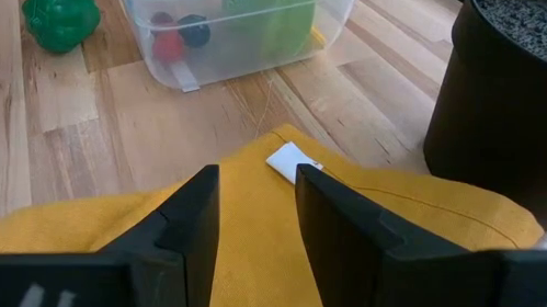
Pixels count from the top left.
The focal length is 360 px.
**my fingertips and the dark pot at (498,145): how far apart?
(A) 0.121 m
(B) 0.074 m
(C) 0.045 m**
(A)

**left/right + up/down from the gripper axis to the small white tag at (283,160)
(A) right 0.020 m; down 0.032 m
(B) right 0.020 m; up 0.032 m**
(A)

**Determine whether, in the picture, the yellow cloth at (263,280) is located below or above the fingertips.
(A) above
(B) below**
(B)

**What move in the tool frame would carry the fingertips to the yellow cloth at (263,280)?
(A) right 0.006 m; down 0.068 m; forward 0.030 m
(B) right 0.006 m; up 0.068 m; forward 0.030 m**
(A)

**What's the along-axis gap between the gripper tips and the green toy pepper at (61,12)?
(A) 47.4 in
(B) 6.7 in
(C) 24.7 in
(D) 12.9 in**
(B)

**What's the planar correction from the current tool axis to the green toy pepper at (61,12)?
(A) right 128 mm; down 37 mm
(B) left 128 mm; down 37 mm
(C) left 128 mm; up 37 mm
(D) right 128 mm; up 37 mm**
(C)

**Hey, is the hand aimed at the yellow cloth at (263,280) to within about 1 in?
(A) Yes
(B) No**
(B)

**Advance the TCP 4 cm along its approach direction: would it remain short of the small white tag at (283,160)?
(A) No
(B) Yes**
(B)

